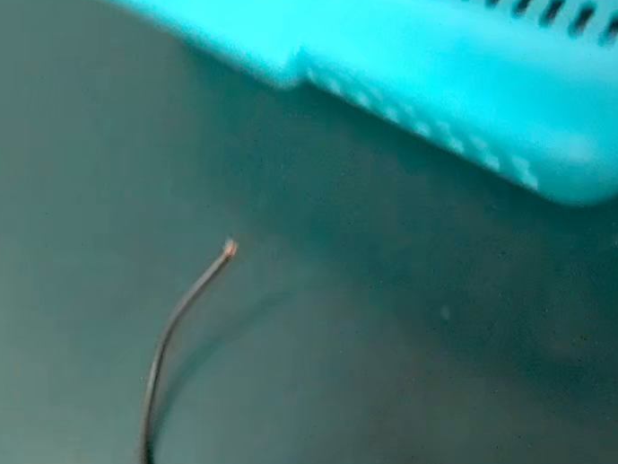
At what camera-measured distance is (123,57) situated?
253 millimetres

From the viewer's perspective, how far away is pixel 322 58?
3.18 inches

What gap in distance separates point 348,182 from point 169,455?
3.82 inches

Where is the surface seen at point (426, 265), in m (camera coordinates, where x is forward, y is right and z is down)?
(0.174, 0.033, 0.009)

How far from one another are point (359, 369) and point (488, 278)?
0.139 feet

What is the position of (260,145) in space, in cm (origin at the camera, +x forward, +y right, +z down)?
(21.1, -1.7, -2.8)

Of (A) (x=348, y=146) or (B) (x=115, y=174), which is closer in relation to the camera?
(A) (x=348, y=146)

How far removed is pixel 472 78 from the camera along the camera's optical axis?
70 mm

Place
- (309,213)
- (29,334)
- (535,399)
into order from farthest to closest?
1. (29,334)
2. (309,213)
3. (535,399)

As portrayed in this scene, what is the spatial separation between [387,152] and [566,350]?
0.075 metres

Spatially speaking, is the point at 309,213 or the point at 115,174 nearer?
the point at 309,213

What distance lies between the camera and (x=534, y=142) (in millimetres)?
67

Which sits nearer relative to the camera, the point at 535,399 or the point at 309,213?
the point at 535,399

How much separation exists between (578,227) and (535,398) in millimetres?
44

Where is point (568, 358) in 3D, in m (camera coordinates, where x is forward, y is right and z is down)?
(0.152, 0.064, 0.030)

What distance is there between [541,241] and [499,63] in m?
0.106

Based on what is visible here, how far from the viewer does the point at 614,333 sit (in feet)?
0.495

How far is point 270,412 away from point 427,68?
124 millimetres

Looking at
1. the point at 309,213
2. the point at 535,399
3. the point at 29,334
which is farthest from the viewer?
the point at 29,334

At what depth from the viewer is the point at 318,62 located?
0.268 ft

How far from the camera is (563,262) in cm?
16.1

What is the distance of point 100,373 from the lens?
0.200 m

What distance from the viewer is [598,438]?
14.4cm
